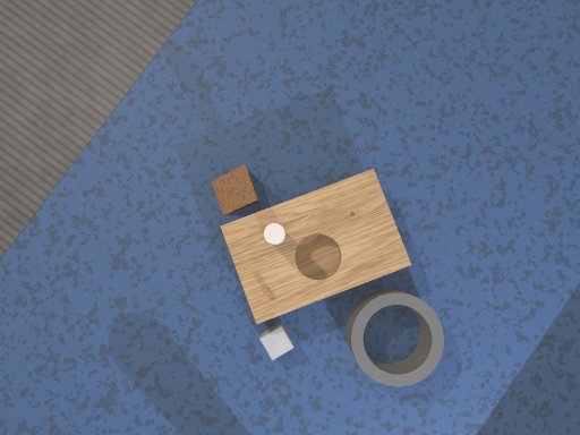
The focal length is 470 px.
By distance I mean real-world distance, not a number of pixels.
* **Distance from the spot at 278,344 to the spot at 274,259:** 0.10 m
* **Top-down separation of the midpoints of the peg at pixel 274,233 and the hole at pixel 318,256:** 0.05 m
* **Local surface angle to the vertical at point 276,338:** 89°
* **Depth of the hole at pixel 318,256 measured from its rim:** 0.02 m
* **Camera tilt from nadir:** 4°
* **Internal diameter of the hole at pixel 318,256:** 0.05 m
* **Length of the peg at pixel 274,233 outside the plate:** 0.05 m
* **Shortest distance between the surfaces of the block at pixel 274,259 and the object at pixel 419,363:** 0.02 m
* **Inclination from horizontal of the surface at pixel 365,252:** 0°
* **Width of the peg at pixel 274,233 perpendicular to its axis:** 0.02 m
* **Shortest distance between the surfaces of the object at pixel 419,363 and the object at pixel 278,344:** 0.06 m
